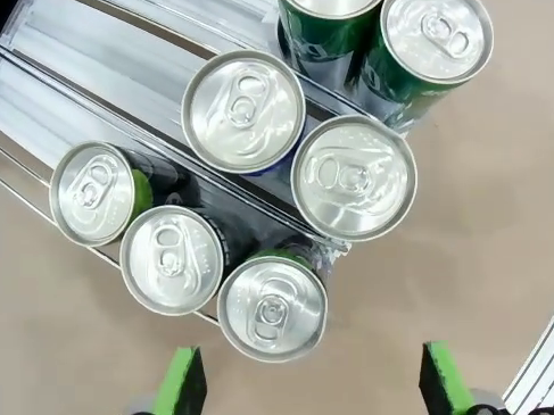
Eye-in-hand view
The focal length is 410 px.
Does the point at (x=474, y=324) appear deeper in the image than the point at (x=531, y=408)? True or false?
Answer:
False
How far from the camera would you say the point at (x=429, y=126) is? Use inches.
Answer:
About 11.7 inches from the camera.
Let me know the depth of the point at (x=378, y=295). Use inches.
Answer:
The camera is 12.1 inches from the point at (x=378, y=295).
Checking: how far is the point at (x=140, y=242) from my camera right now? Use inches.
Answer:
The point at (x=140, y=242) sits about 7.5 inches away.
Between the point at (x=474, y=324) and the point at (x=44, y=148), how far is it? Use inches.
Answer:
15.6 inches or so.
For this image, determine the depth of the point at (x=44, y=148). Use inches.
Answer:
I'd estimate 12.4 inches.
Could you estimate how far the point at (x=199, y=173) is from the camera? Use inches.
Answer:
Maybe 12.0 inches.
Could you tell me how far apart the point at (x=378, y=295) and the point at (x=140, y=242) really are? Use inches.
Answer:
roughly 7.6 inches
